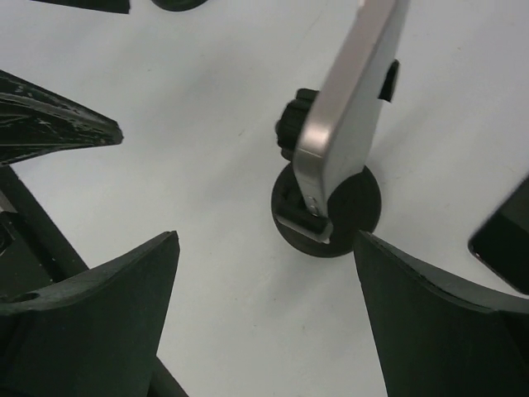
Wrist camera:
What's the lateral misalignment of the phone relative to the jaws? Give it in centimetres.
right: 22.0
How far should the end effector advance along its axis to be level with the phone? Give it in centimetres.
7.7
